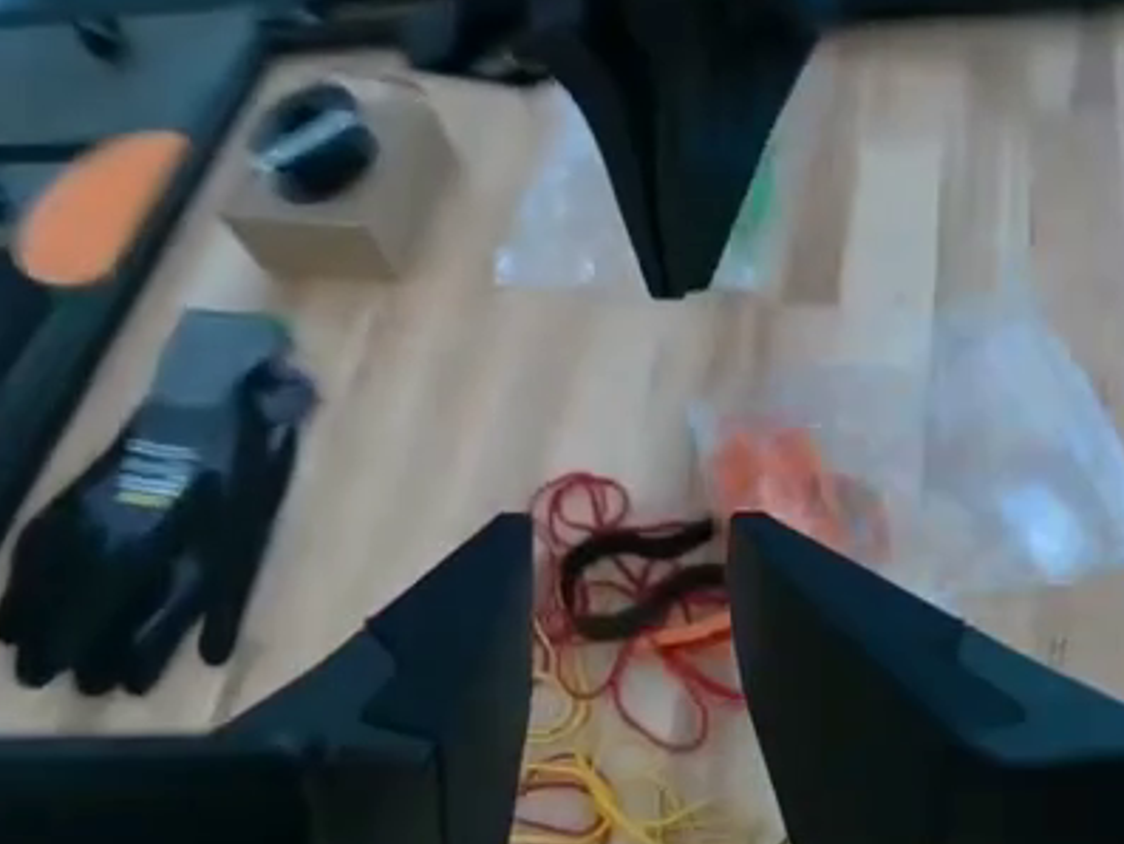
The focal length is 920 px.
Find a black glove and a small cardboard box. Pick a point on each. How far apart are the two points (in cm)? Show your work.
Black glove: at (154, 522), depth ≈ 49.2 cm
Small cardboard box: at (318, 239), depth ≈ 54.4 cm
Offset across the image ≈ 17.8 cm
Depth offset = 54.4 - 49.2 = 5.2 cm
Distance = √(offset across the image² + depth offset²) = √(17.8² + 5.2²) = 18.5 cm
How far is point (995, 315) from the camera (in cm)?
44.7
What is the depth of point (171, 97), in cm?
221.0
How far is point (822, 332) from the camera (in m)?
0.466
